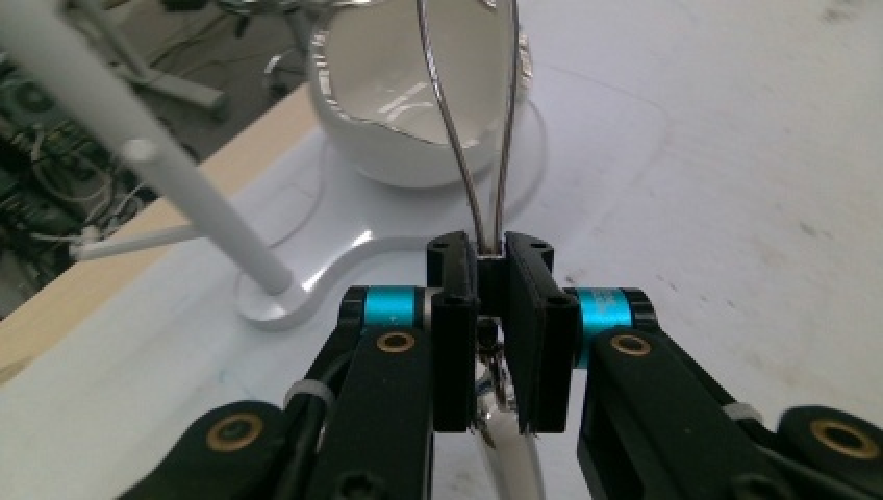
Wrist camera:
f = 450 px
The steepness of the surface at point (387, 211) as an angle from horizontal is 2°.
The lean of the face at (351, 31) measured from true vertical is 5°.
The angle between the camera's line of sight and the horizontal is 57°.
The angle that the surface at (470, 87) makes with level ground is 44°.
